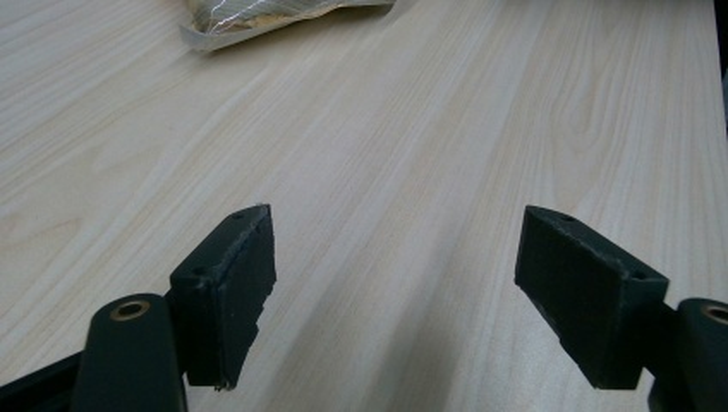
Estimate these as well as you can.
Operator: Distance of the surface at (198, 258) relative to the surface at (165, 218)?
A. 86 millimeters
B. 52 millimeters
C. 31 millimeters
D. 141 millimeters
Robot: A
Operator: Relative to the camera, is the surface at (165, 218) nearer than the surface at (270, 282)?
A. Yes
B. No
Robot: B
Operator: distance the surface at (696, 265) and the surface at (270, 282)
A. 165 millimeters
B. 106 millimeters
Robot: A
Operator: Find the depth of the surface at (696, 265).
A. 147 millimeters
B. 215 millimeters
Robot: A
